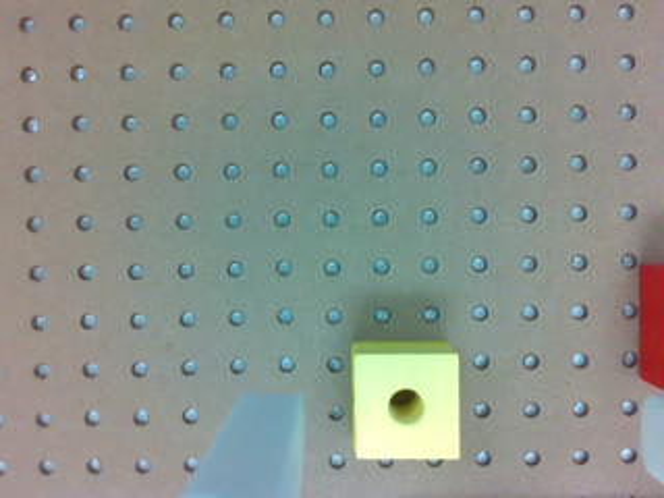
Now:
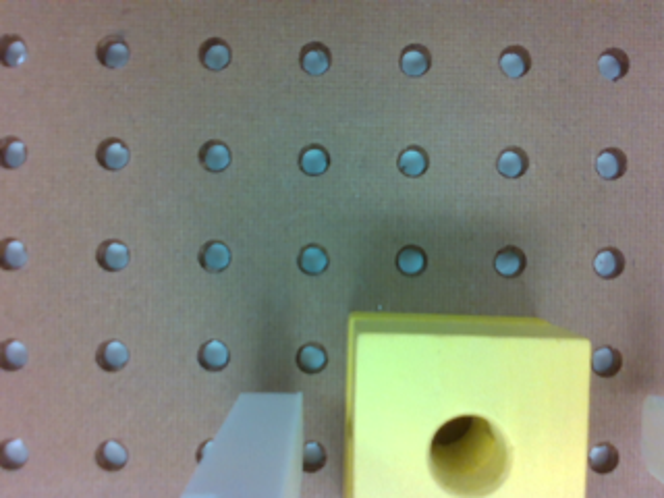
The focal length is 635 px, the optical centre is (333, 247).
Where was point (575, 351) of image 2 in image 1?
[452, 359]
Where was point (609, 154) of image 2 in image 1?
[479, 258]
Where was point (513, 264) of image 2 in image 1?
[433, 315]
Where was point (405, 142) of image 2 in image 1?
[377, 257]
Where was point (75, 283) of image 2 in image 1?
[219, 332]
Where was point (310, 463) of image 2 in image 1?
[336, 417]
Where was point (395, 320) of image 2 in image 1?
[373, 346]
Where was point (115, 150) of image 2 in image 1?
[235, 266]
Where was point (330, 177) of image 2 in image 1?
[340, 276]
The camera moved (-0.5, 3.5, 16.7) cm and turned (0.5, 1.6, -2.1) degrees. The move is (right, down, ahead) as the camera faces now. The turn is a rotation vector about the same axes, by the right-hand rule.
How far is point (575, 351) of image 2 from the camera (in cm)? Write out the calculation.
In image 1: (452, 359)
Lens distortion: small
With the camera's turn undone = (452, 359) rotated by (-0.5, -1.6, 2.1) degrees = (430, 368)
Shift in x = 430 − 575 = -145 px
Pixels from centre = 430 − 333 = 97 px
Depth = (focal length × move right − pixels from centre × move ahead) / shift = (635 × (-0.5) − 97 × 16.7) / (-145) = (-317.5 − 1619.9) / (-145) = -1937.4 / (-145) = 13.4 cm
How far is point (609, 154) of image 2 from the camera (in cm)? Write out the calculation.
In image 1: (479, 258)
Lens distortion: small
With the camera's turn undone = (479, 258) rotated by (-0.5, -1.6, 2.1) degrees = (460, 268)
Shift in x = 460 − 609 = -149 px
Pixels from centre = 460 − 333 = 127 px
Depth = (focal length × move right − pixels from centre × move ahead) / shift = (635 × (-0.5) − 127 × 16.7) / (-149) = (-317.5 − 2120.9) / (-149) = -2438.4 / (-149) = 16.4 cm
